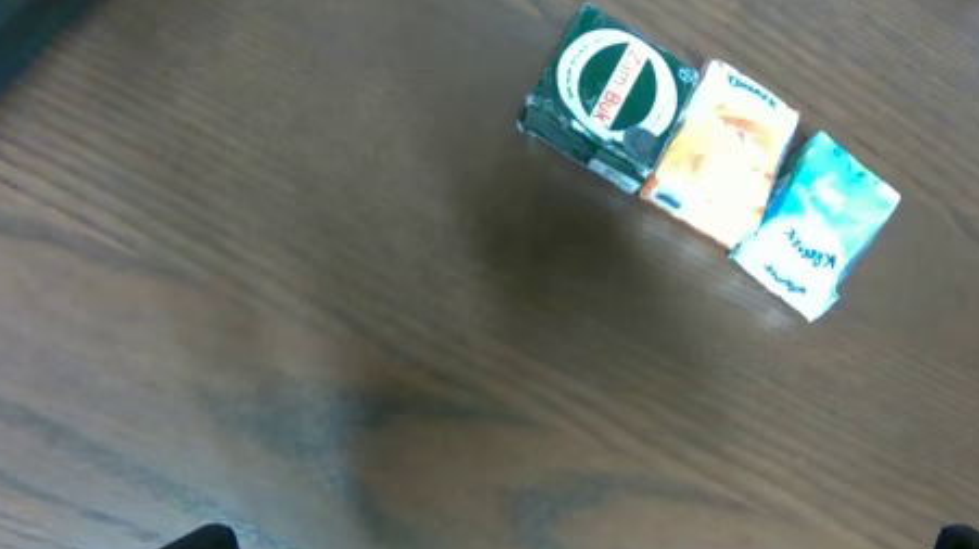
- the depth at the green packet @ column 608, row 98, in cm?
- About 30.6 cm from the camera.
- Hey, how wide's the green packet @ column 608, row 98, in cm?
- It measures about 6.0 cm.
